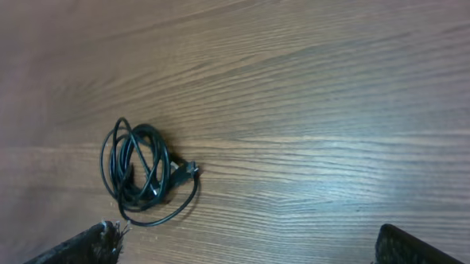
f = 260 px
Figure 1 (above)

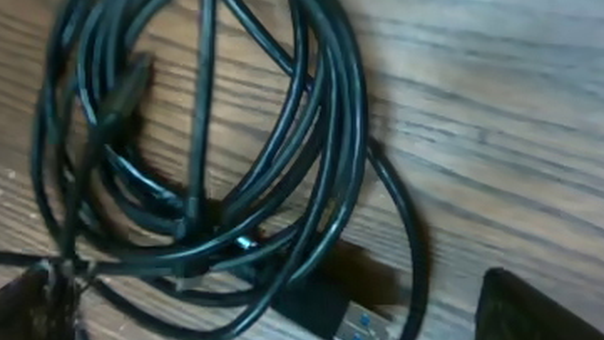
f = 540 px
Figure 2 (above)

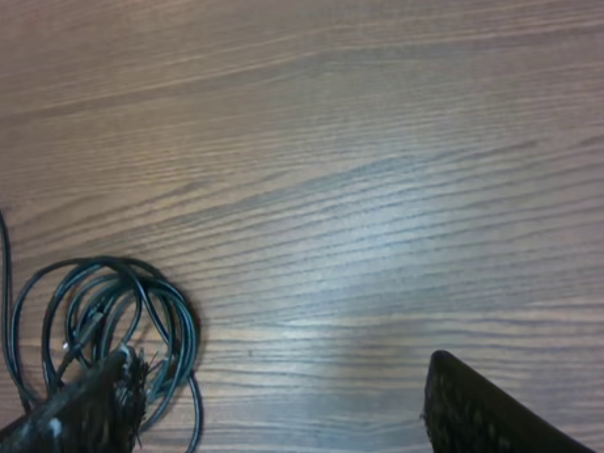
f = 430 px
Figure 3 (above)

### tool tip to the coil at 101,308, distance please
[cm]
29.6 cm

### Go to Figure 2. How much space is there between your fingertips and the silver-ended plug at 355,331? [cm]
8.4 cm

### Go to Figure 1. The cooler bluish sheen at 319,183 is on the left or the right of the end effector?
right

